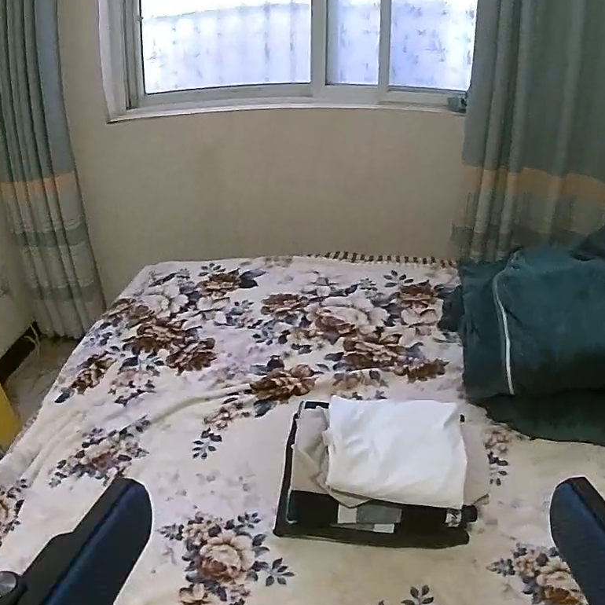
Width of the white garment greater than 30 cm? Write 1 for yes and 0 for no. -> 0
